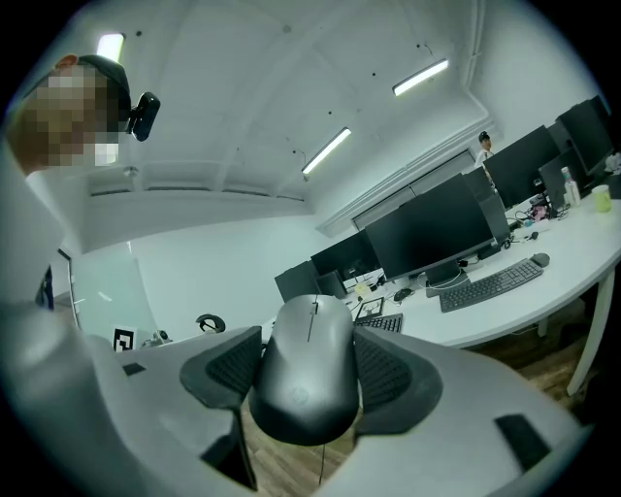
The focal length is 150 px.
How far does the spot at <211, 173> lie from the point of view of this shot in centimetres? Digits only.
238
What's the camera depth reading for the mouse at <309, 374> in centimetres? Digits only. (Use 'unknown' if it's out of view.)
7
